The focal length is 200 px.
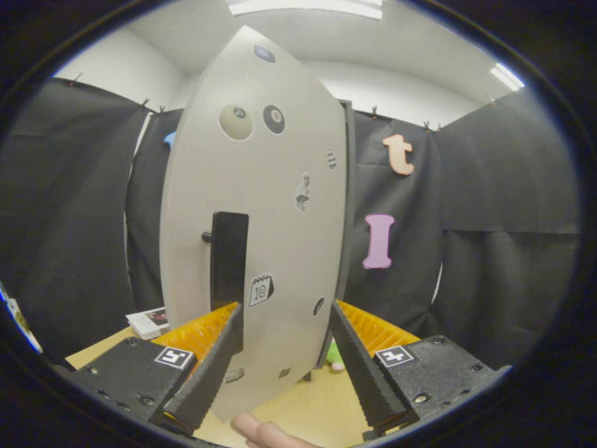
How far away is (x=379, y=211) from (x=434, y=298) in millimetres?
740

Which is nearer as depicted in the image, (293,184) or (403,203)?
(293,184)

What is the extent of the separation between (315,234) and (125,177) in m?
1.152

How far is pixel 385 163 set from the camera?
3.288 feet

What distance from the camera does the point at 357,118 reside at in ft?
3.387

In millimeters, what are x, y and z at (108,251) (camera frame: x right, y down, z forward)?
(-997, 155, 713)

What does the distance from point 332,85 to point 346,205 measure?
134.3 cm

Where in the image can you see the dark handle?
(229, 261)

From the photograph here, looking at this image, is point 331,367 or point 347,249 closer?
point 347,249

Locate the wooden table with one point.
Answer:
(313, 398)

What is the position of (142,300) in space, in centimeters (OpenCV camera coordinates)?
(-89.7, 50.5, 83.8)

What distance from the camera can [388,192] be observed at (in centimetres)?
99.8

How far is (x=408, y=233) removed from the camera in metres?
0.993

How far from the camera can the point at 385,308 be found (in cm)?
99.3

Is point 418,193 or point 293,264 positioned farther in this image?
point 418,193

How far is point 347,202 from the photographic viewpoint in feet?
1.435

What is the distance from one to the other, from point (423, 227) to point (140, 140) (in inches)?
70.83

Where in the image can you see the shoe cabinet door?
(276, 205)

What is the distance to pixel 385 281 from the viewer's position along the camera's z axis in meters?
0.986

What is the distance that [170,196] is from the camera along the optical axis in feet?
0.458
